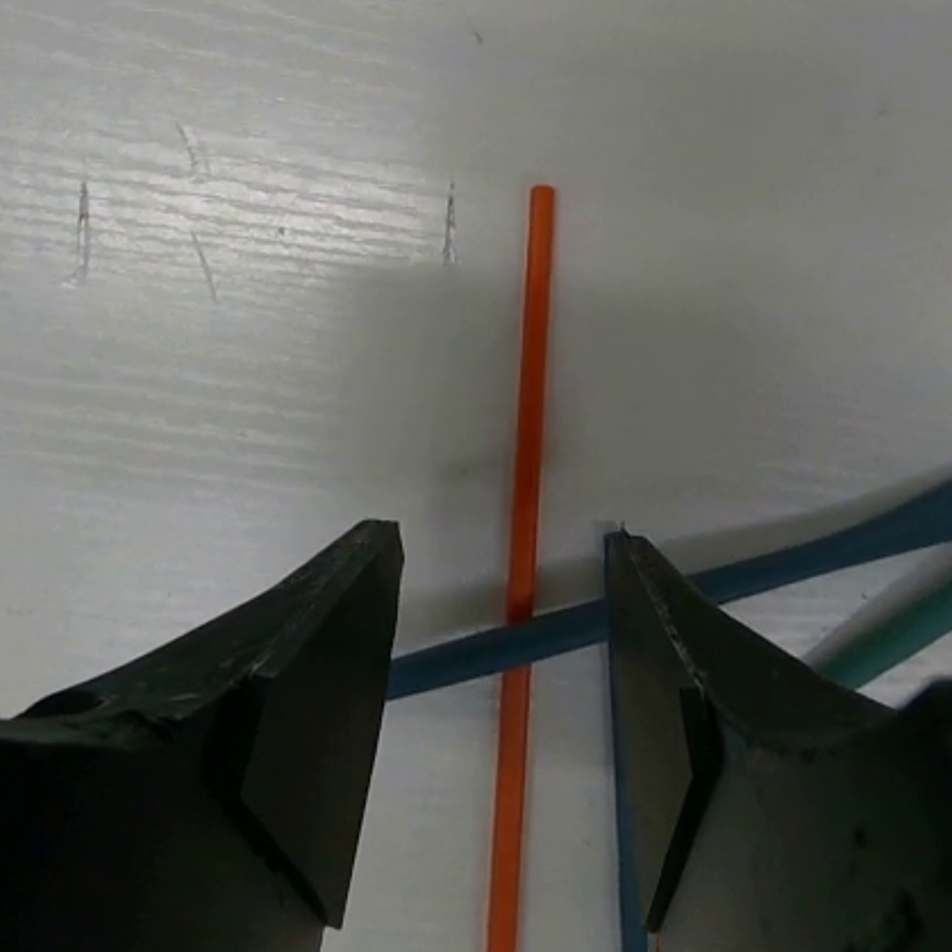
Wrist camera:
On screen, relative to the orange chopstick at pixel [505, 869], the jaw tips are higher.
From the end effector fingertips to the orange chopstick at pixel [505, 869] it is 3.5 inches.
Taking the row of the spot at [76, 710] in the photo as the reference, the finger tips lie above it.
